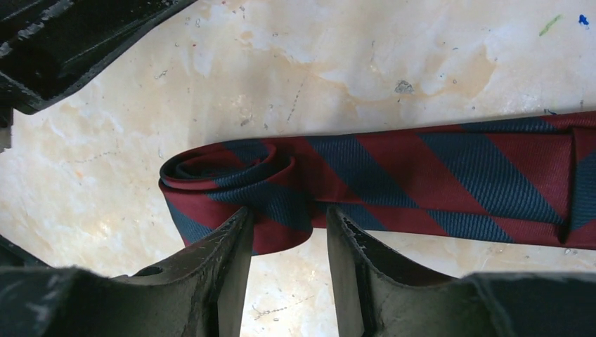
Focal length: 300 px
Identify whichever of the surface at (475, 48) and the surface at (183, 20) lies farther from the camera. Use a full sentence. -> Of the surface at (475, 48) and the surface at (183, 20), the one with the larger depth is the surface at (183, 20).
Is the camera closer to the surface at (561, 241) than to the surface at (239, 83)? Reply YES or NO. -> YES
Taking depth into account, what's the distance between the surface at (239, 83) and the surface at (558, 84)? Use a full sentence. -> The surface at (239, 83) and the surface at (558, 84) sit about 5.6 inches from each other.
Camera distance of the surface at (141, 212)? Use a full sentence. -> The range from the camera to the surface at (141, 212) is 9.0 inches.
From where the camera stands, is the surface at (194, 146) or the surface at (558, 84) closer? Use a full sentence. -> Comparing how far the surface at (194, 146) and the surface at (558, 84) are from the camera, the nearer is the surface at (558, 84).
Based on this photo, what's the distance between the surface at (141, 212) and the surface at (561, 241)? Use a full sentence. -> In the real scene, the surface at (141, 212) and the surface at (561, 241) are separated by 9.8 inches, point to point.
Estimate, in the real 3D scene, the distance from the surface at (475, 48) to the surface at (194, 146). Use a full sentence. -> The estimated distance from the surface at (194, 146) to the surface at (475, 48) is 6.2 inches.
